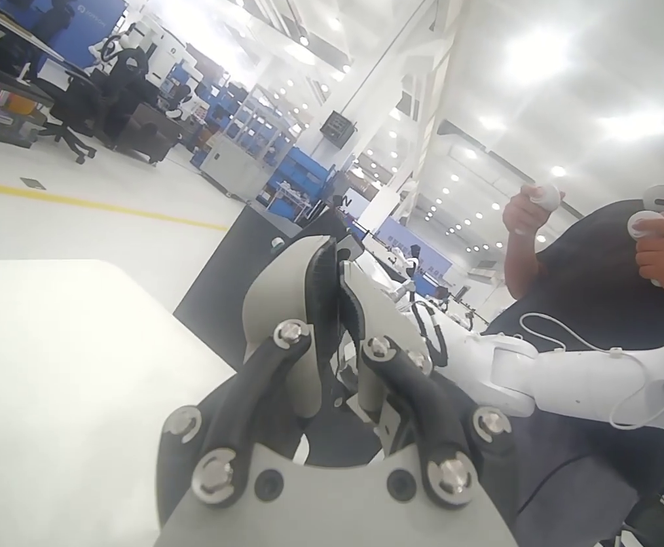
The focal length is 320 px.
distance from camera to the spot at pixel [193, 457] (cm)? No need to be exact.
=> 7 centimetres.
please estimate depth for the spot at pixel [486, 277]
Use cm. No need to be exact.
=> 628 centimetres.
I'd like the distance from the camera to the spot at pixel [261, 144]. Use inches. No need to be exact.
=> 214 inches.
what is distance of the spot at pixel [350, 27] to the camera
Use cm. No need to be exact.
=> 523 centimetres.
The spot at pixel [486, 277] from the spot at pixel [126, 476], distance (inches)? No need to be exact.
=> 269 inches.
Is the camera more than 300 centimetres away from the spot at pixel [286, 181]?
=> Yes.
